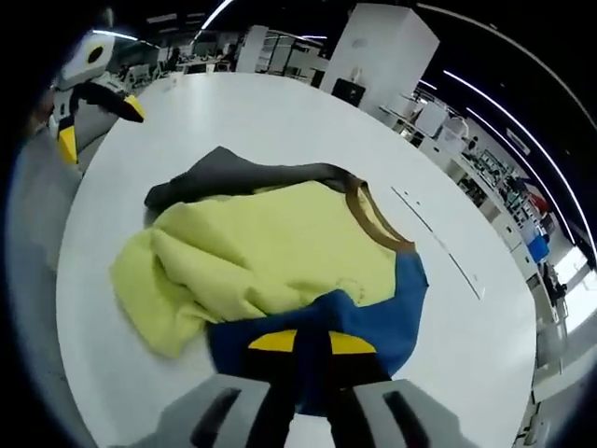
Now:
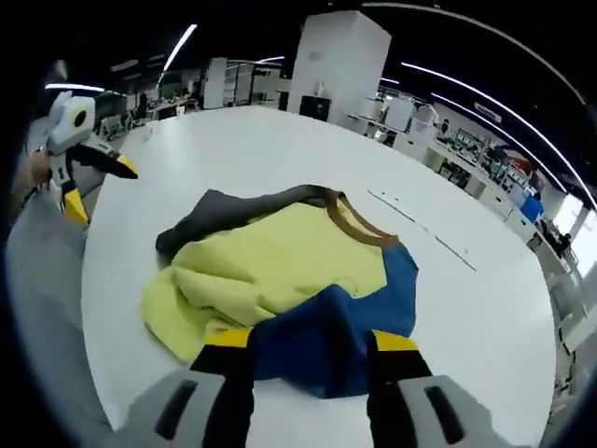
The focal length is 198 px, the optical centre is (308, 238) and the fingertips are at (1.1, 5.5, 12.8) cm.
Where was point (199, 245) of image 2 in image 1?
[188, 207]
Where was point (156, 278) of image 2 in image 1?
[133, 238]
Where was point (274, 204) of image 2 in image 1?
[289, 177]
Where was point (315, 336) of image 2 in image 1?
[307, 347]
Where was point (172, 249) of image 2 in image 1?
[161, 207]
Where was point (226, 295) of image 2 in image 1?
[209, 276]
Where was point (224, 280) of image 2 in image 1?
[210, 257]
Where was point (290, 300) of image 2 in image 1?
[286, 297]
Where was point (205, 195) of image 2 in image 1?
[213, 152]
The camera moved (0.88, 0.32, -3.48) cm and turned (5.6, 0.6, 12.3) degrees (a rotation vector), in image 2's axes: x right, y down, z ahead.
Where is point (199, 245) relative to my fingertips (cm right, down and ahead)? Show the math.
Same point in image 1: (188, 207)
Lens distortion: too large to triangulate
Estimated depth ≈ 14.6 cm
Right of the camera ≈ -9.0 cm
Down from the camera ≈ 0.5 cm
Offset = (right, down, depth) - fingertips = (-9.0, 0.5, 14.6) - (1.1, 5.5, 12.8) = (-10.1, -5.0, 1.8) cm
Between the fingers? no
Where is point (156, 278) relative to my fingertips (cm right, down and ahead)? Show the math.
Same point in image 1: (133, 238)
Lens distortion: too large to triangulate
Estimated depth ≈ 15.2 cm
Right of the camera ≈ -15.2 cm
Down from the camera ≈ 4.0 cm
Offset = (right, down, depth) - fingertips = (-15.2, 4.0, 15.2) - (1.1, 5.5, 12.8) = (-16.3, -1.5, 2.4) cm
Between the fingers? no
